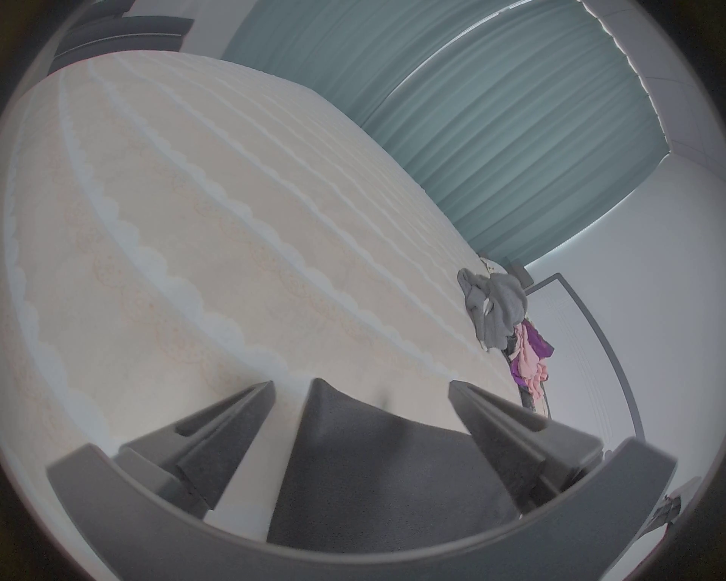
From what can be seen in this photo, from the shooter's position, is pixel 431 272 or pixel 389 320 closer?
pixel 389 320

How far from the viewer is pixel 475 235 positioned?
139.1cm

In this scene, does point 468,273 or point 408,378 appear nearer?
point 408,378

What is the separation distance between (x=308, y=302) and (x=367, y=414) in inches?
3.42

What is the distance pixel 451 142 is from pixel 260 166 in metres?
1.408

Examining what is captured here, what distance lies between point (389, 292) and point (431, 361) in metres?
0.089

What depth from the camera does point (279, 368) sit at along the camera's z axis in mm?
100

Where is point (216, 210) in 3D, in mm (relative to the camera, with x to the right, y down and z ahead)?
(-106, -59, 116)

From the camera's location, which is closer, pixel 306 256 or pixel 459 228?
pixel 306 256

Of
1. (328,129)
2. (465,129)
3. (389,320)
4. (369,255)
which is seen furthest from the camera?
(465,129)

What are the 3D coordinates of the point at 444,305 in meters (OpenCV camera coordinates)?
(0.133, 0.023, 0.301)

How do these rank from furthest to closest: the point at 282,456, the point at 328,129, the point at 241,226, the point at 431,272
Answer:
the point at 328,129
the point at 431,272
the point at 241,226
the point at 282,456

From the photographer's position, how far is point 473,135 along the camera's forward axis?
0.962 metres

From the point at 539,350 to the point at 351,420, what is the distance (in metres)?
0.628

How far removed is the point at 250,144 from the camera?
6.99 inches

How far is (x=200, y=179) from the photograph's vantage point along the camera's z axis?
0.380ft

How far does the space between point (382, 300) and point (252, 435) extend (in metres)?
0.155

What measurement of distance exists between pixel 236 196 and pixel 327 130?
0.426 metres

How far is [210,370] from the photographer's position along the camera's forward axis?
7.6cm

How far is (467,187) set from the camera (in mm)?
1189

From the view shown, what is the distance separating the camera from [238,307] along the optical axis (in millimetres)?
101

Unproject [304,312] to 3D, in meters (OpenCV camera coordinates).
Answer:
(-0.039, 0.014, 0.129)

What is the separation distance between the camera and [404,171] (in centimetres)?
92.0
